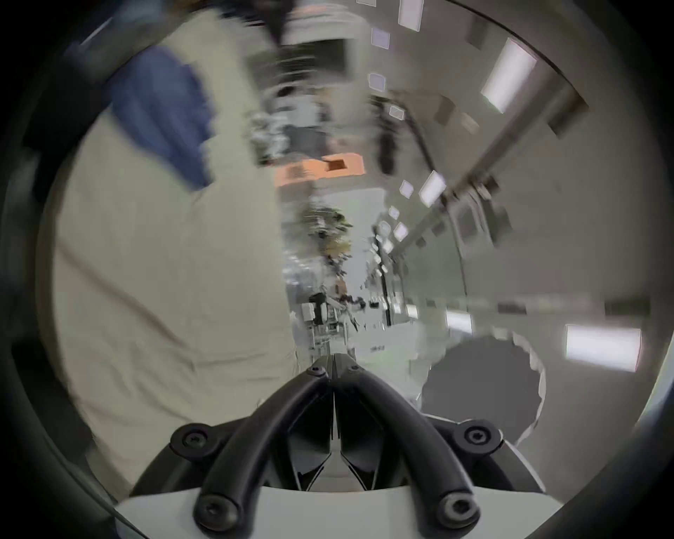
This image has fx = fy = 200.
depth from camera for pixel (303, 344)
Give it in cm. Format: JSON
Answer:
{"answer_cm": 344.1}
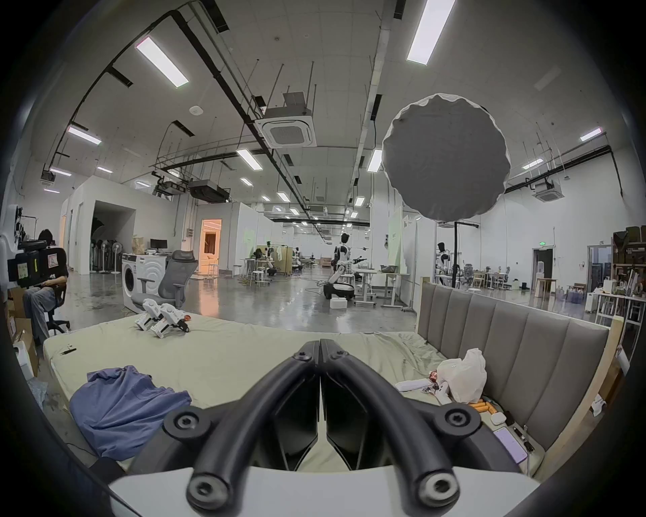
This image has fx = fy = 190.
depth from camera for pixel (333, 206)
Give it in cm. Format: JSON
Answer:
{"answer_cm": 779.4}
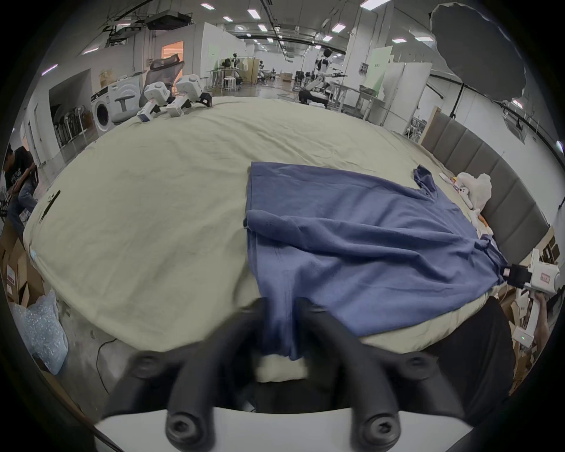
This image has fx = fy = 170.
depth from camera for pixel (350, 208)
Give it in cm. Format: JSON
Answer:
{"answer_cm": 23.6}
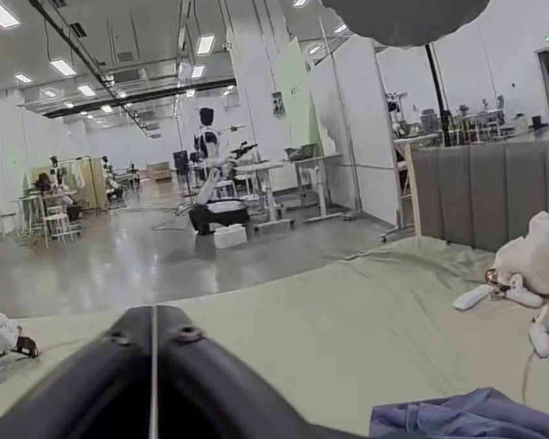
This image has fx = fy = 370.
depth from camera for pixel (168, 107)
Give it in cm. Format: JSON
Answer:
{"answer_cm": 715.6}
